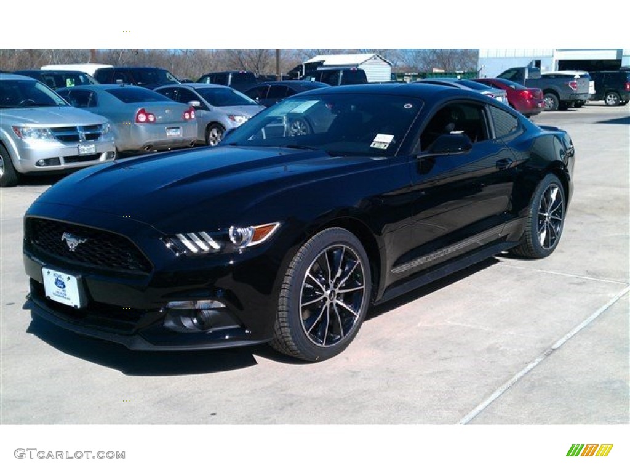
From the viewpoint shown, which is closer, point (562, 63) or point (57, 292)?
point (57, 292)

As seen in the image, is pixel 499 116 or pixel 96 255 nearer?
pixel 96 255

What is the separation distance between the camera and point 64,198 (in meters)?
4.21

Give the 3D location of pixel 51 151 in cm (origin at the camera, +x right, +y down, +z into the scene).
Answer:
(-378, -121, 1024)

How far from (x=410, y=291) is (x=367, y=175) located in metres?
0.94

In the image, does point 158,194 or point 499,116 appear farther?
point 499,116

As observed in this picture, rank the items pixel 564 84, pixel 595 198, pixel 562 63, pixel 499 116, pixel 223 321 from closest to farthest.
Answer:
1. pixel 223 321
2. pixel 499 116
3. pixel 595 198
4. pixel 564 84
5. pixel 562 63

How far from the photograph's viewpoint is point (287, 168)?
4309mm

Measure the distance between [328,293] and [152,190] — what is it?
3.79 feet

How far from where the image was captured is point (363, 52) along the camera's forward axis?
160 ft

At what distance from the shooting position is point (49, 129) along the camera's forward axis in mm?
10336

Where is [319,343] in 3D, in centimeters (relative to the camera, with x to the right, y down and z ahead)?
(3, 60, 405)

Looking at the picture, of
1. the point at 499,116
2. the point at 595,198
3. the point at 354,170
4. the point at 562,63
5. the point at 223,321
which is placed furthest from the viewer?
the point at 562,63

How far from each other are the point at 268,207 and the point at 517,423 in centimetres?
164

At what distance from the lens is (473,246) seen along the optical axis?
5258 mm

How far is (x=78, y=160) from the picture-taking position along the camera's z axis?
10.6m

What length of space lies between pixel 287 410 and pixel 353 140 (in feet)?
6.68

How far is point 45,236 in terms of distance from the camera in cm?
420

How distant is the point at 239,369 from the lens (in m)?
4.04

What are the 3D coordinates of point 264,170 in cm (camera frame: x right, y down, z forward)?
(-30, -40, 428)

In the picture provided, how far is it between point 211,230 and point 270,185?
1.61ft

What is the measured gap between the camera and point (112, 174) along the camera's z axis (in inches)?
176

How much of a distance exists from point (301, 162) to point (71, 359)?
181 cm
